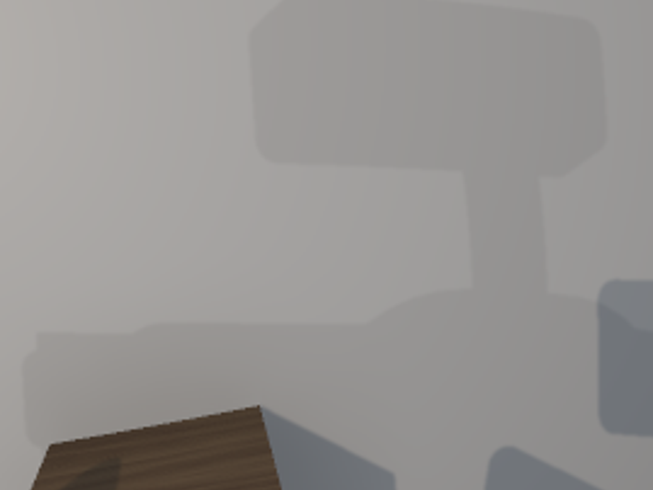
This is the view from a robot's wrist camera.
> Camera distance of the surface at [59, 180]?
166 mm
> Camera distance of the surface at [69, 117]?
165 mm
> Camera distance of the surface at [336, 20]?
173 mm
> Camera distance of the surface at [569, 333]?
195 mm
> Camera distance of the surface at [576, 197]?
190 mm
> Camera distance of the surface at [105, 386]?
175 mm
